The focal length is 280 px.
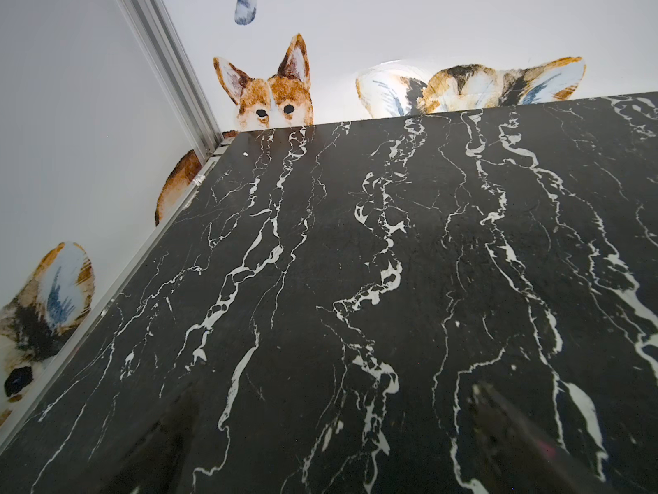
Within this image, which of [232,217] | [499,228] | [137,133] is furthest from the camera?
[137,133]

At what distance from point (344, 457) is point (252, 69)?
467 mm

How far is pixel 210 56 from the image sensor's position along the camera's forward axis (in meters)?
0.41

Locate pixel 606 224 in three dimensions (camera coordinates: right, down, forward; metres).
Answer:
(0.214, -0.016, 0.207)

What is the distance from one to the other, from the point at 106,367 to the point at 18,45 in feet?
0.88

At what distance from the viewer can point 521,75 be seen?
357 mm

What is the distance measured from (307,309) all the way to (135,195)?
0.29 meters

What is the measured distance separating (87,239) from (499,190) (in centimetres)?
42.0

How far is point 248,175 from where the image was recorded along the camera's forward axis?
35.1 cm

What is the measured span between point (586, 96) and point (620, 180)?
0.20 meters

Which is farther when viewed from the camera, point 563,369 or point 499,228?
point 499,228

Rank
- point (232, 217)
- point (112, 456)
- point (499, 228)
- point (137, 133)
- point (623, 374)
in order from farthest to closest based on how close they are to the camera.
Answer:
point (137, 133) > point (232, 217) > point (499, 228) > point (623, 374) > point (112, 456)

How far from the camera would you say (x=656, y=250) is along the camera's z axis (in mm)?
186

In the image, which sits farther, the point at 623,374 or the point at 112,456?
the point at 623,374

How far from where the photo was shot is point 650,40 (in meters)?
0.31

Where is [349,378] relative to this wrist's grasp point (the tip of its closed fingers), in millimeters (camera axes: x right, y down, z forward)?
(10, 27, 75)

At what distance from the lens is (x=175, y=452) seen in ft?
0.26

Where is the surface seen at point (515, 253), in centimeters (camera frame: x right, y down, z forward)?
(14.1, 0.5, 20.6)

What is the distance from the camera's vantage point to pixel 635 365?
0.15m

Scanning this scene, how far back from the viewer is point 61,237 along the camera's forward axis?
276mm

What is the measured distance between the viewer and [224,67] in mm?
413

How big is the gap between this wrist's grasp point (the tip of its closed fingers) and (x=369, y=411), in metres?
0.07

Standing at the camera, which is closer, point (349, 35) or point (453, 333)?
point (453, 333)

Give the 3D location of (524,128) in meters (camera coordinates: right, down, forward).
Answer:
(0.225, -0.128, 0.309)

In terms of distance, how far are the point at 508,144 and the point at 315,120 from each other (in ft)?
0.91

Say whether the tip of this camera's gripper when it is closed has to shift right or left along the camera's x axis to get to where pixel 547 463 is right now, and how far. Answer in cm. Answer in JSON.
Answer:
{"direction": "right", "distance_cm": 5.3}

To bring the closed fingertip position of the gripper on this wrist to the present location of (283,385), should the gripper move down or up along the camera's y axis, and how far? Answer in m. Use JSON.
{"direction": "down", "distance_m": 0.033}
